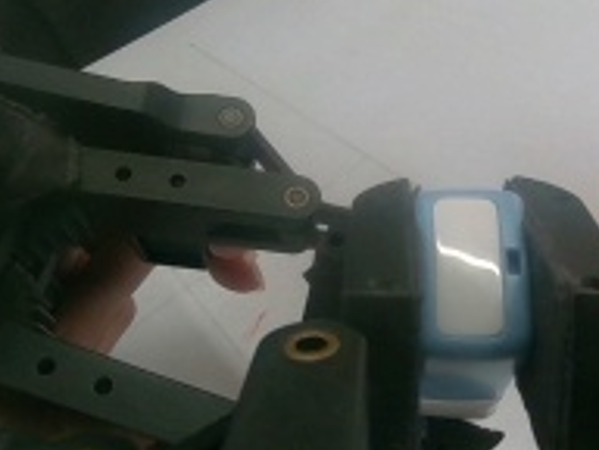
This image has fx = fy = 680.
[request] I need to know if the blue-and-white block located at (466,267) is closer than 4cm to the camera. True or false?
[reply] false
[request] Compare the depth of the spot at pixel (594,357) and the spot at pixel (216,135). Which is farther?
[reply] I'd go with the spot at pixel (216,135).
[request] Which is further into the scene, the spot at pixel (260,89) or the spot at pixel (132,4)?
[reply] I think the spot at pixel (132,4).
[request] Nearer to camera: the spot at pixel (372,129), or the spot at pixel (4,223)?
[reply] the spot at pixel (4,223)
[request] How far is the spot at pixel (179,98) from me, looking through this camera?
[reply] Close to 14.3cm.
